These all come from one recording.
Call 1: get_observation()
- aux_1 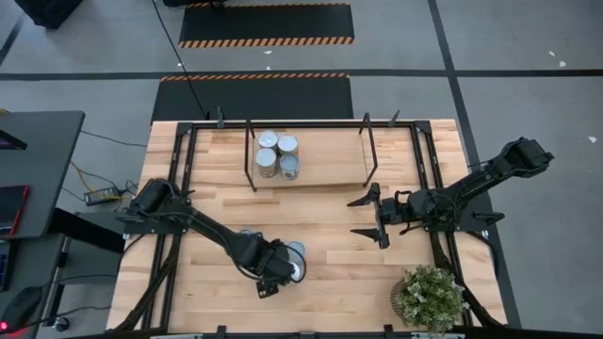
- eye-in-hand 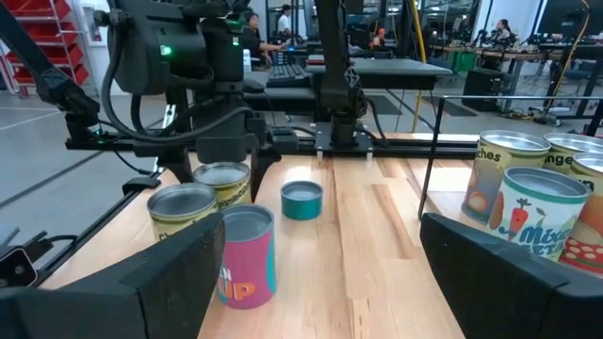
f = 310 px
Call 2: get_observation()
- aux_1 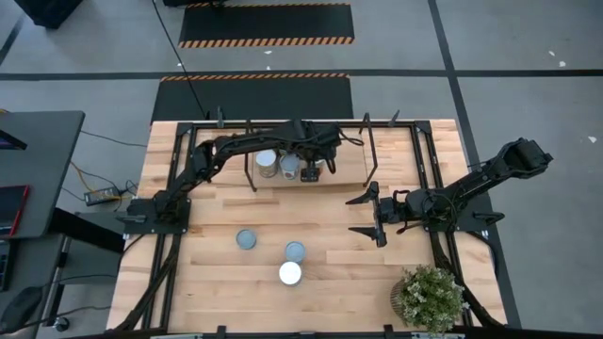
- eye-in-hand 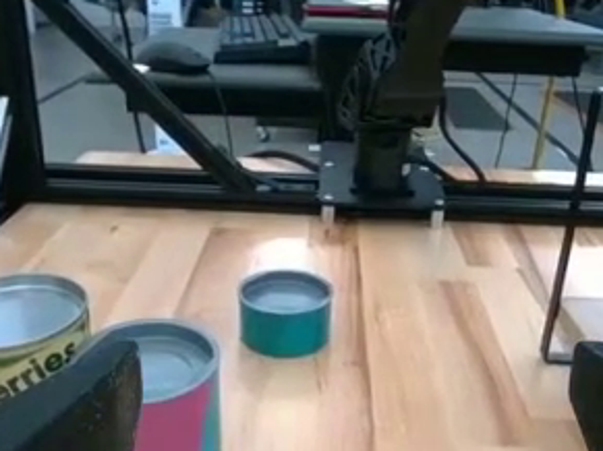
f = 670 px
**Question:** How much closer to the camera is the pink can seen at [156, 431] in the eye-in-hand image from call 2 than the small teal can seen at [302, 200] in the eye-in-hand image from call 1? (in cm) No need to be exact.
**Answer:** 17 centimeters

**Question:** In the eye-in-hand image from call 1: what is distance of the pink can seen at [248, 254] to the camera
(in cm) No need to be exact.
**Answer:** 27 centimeters

